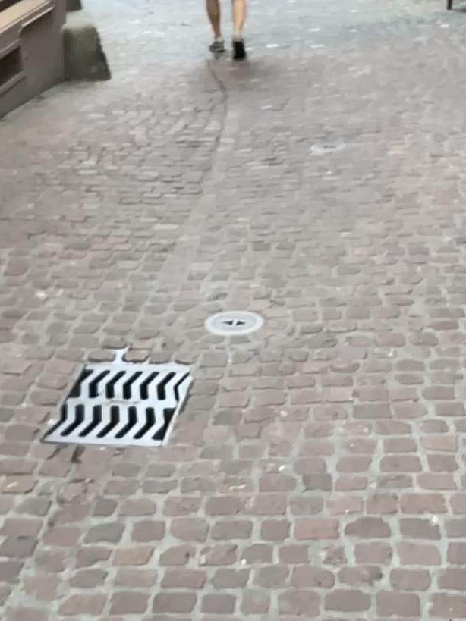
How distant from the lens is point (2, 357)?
411cm

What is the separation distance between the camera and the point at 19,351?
4159 millimetres

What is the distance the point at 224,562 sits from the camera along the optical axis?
2902 millimetres

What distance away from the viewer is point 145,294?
462 cm

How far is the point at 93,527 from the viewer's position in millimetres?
3083

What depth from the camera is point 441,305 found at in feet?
14.2

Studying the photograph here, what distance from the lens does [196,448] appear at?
3474mm
